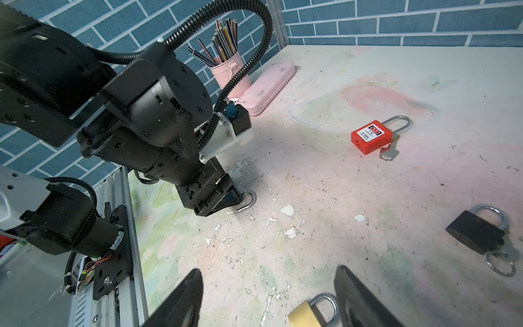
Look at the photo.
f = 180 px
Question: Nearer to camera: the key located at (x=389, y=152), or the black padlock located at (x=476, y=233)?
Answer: black padlock

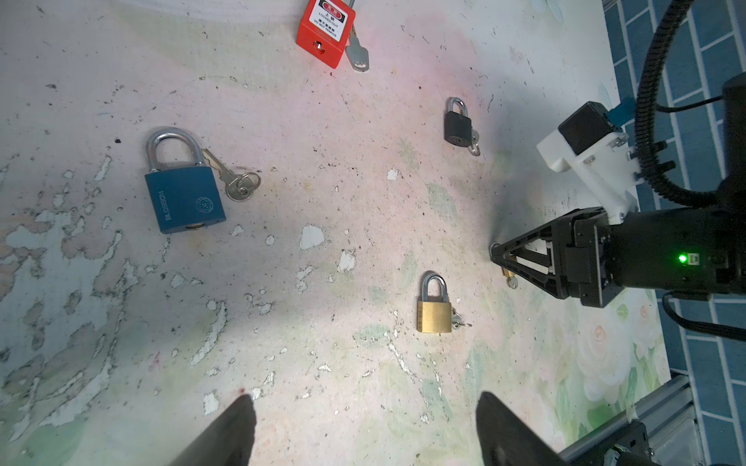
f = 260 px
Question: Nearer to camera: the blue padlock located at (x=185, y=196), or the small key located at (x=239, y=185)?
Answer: blue padlock

